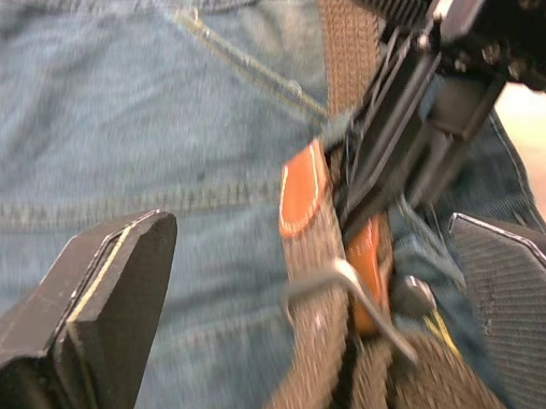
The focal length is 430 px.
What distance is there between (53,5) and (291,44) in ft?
0.518

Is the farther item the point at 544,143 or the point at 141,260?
the point at 544,143

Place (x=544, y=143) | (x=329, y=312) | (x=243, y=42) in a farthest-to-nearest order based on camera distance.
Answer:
1. (x=243, y=42)
2. (x=544, y=143)
3. (x=329, y=312)

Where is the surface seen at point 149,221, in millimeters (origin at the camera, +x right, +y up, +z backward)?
(-25, -3, -87)

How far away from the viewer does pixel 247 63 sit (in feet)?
0.784

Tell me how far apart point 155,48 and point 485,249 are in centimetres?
23.0

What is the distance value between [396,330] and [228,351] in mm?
64

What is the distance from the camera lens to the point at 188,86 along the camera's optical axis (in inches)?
9.44

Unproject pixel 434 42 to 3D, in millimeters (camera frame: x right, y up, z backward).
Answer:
(54, 55, -140)

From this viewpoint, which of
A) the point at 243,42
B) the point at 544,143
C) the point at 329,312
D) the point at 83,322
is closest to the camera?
the point at 83,322

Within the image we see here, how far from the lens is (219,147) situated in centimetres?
21.7

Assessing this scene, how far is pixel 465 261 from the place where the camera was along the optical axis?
0.326ft

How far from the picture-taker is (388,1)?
14.7 cm

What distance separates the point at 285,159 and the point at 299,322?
0.083 metres

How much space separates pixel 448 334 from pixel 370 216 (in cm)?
5.1

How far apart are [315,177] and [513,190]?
0.089 metres

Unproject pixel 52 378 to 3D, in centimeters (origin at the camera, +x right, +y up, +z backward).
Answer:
(-3.1, -2.4, -5.9)

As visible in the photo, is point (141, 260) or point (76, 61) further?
point (76, 61)

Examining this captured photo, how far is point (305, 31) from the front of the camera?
0.786ft

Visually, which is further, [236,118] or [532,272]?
[236,118]

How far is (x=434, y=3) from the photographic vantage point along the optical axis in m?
0.143

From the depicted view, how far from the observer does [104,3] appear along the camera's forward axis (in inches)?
10.87

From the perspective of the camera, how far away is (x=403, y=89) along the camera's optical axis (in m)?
0.149
